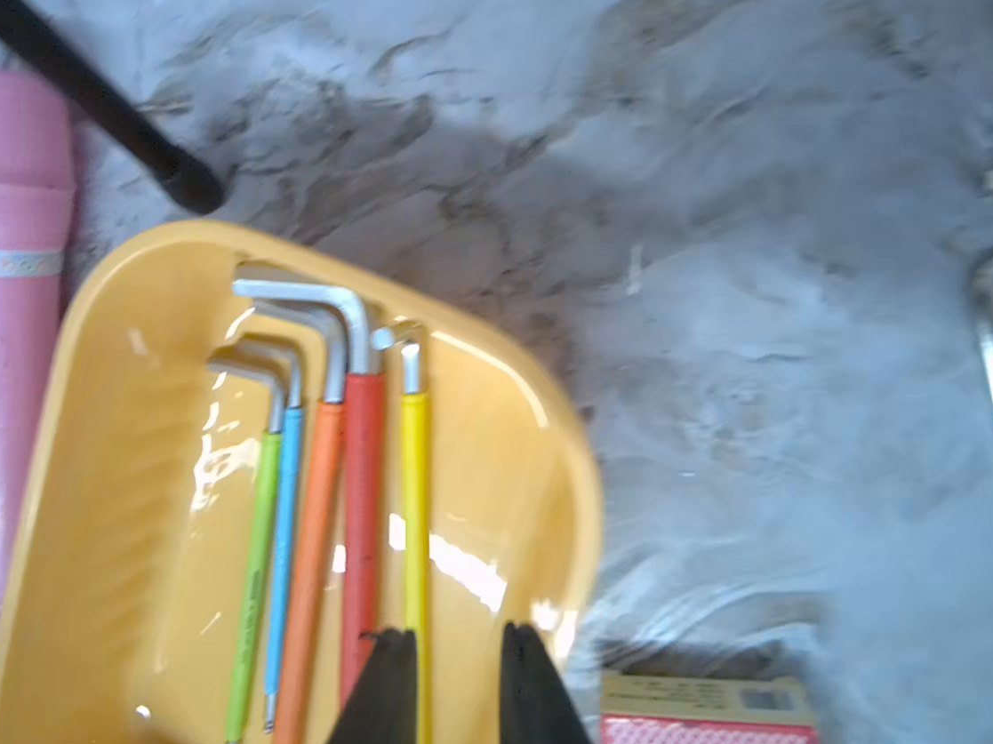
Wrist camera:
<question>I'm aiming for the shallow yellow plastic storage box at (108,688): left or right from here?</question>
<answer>left</answer>
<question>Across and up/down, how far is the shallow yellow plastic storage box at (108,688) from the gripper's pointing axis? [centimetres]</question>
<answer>14.0 centimetres to the left, 14.0 centimetres down</answer>
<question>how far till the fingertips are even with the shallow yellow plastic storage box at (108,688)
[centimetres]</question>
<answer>approx. 8.6 centimetres</answer>
